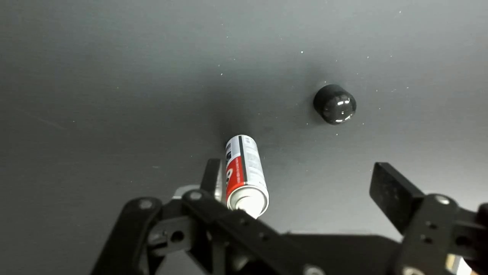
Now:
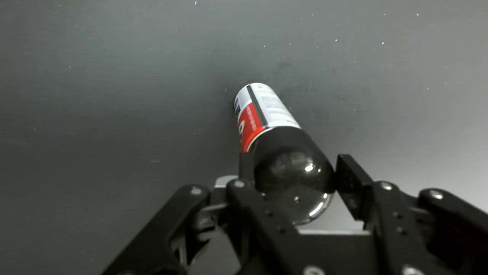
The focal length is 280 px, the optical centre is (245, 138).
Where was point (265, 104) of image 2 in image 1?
[248, 162]
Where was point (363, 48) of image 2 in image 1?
[324, 133]
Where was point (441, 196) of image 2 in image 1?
on the gripper
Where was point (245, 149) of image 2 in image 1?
[229, 193]
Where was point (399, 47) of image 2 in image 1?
[346, 139]
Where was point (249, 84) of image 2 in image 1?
[241, 135]
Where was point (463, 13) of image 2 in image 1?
[392, 130]
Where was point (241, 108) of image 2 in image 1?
[232, 156]
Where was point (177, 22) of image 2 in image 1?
[205, 82]
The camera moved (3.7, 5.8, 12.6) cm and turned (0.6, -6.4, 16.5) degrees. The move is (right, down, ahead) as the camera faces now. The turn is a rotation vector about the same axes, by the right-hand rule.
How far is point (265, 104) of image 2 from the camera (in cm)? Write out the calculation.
Match in image 1: (248, 162)
Lens distortion: small
Without the rotation = (248, 162) rotated by (-0.6, 6.4, -16.5) degrees = (286, 159)
Parallax in y = 159 - 104 = 55 px
Pixels from centre = 159 - 138 = 21 px
Depth = (focal length * move down - pixels from centre * move ahead) / parallax = (280 * 5.8 - 21 * 12.6) / 55 = (1624 - 264.6) / 55 = 1359.4 / 55 = 24.7 cm
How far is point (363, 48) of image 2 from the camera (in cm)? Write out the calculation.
Match in image 1: (324, 133)
Lens distortion: small
Without the rotation = (324, 133) rotated by (-0.6, 6.4, -16.5) degrees = (354, 108)
Parallax in y = 108 - 48 = 60 px
Pixels from centre = 108 - 138 = -30 px
Depth = (focal length * move down - pixels from centre * move ahead) / parallax = (280 * 5.8 - (-30) * 12.6) / 60 = (1624 - (-378)) / 60 = 2002 / 60 = 33.4 cm
